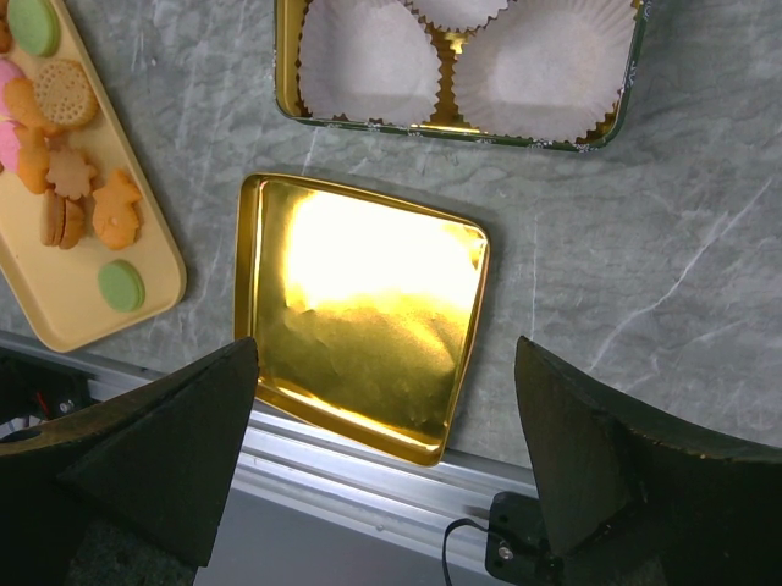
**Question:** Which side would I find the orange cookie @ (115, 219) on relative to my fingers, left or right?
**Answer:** My answer: left.

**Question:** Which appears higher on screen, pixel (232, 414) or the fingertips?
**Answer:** In the picture, the fingertips appear higher than pixel (232, 414).

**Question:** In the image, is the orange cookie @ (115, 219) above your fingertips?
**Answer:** Yes.

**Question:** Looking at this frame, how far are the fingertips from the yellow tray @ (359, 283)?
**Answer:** It's 17.8 centimeters.

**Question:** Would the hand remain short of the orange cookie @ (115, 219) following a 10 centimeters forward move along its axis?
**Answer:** yes

